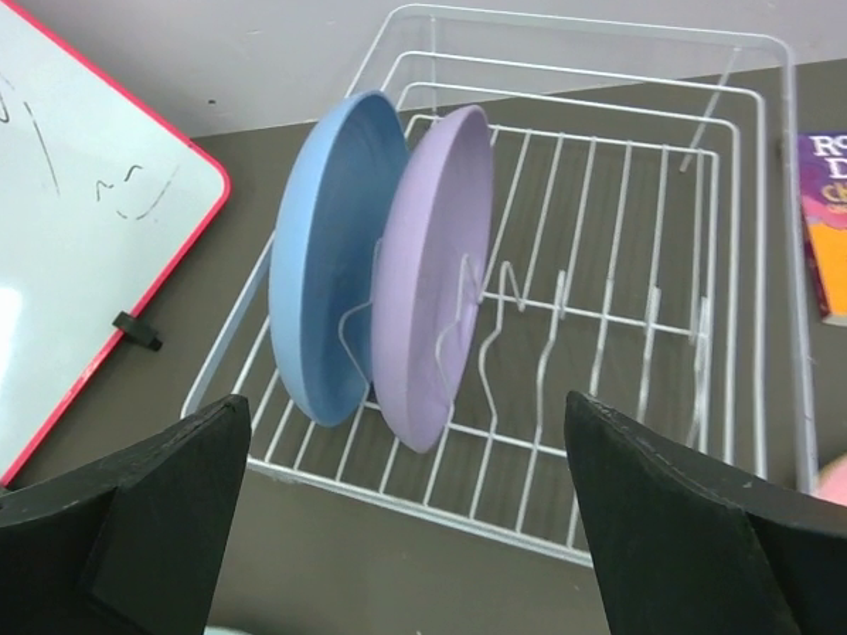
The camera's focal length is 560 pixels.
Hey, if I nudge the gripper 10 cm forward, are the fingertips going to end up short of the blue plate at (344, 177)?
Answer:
yes
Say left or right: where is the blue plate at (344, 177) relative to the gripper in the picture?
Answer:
left
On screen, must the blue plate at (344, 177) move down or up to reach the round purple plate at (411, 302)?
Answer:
down
